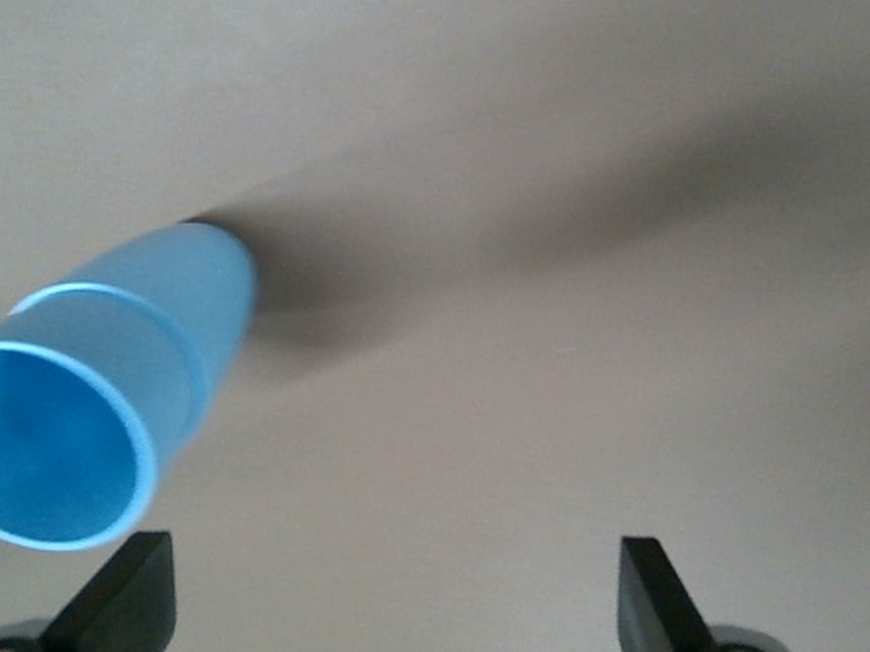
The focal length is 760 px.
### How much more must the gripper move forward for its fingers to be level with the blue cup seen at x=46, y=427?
Estimated 11.0 cm.

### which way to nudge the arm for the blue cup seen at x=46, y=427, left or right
Left for the blue cup seen at x=46, y=427.

